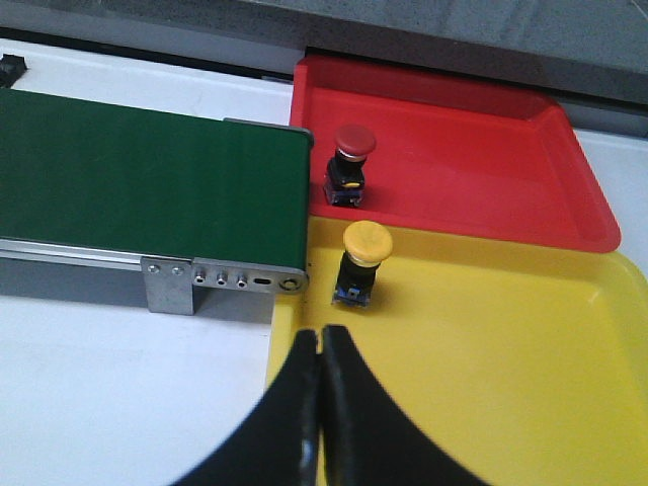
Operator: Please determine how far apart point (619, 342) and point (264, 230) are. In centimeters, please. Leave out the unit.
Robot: 31.6
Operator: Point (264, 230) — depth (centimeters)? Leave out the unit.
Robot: 36.2
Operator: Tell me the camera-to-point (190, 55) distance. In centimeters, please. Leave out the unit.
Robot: 58.3
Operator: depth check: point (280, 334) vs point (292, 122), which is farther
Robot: point (292, 122)
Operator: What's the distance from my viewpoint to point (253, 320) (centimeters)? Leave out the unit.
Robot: 39.4
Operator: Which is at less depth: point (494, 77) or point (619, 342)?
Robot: point (619, 342)
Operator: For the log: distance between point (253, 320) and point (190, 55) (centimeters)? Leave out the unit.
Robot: 34.8
